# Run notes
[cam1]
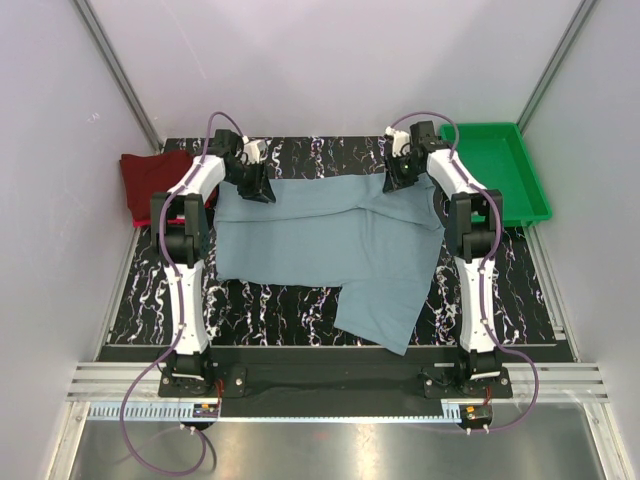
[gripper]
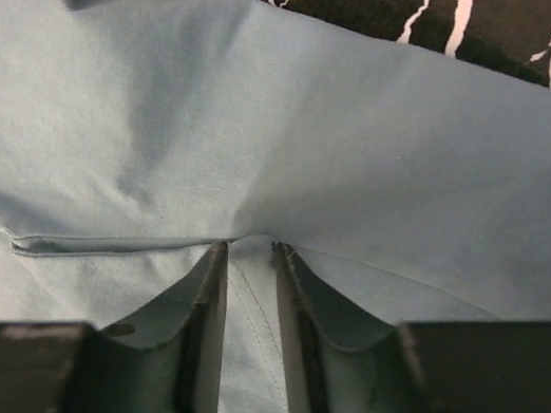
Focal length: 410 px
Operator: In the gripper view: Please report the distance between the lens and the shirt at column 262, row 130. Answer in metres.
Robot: around 0.145 m
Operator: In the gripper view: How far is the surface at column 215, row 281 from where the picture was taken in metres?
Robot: around 0.108 m
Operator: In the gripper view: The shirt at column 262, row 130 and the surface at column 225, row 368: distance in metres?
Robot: around 0.098 m
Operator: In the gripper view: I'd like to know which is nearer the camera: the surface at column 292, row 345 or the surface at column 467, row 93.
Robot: the surface at column 292, row 345
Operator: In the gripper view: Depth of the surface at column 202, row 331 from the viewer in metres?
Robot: around 0.083 m
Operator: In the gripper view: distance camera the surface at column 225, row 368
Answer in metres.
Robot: around 0.171 m
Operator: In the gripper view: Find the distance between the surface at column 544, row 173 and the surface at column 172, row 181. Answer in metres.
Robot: around 0.124 m
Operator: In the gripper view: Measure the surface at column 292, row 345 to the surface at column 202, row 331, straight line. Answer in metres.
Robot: around 0.023 m
